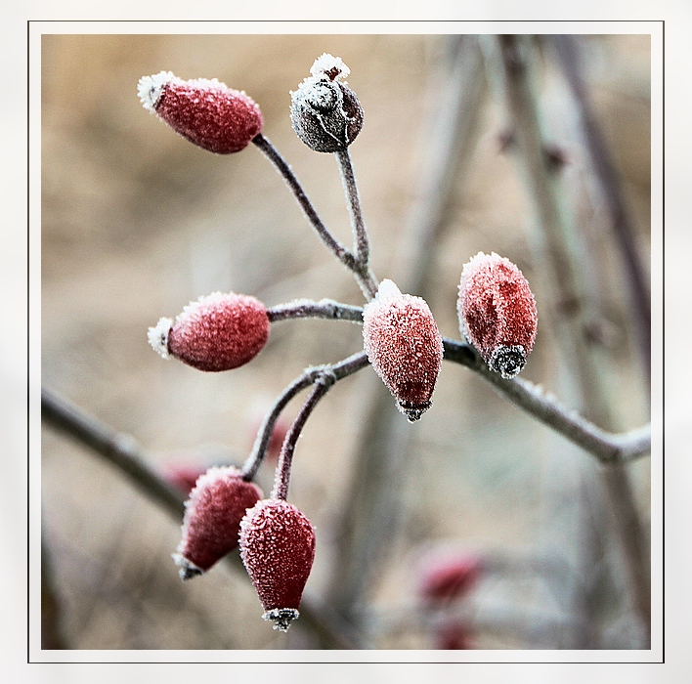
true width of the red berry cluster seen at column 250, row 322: 5.8 centimeters
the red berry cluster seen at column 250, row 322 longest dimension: 8.7 centimeters
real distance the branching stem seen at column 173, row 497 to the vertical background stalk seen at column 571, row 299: 10.5 centimeters
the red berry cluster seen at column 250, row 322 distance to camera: 18.6 centimeters
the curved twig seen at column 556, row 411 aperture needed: 0.4 centimeters
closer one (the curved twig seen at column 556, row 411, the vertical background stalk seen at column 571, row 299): the curved twig
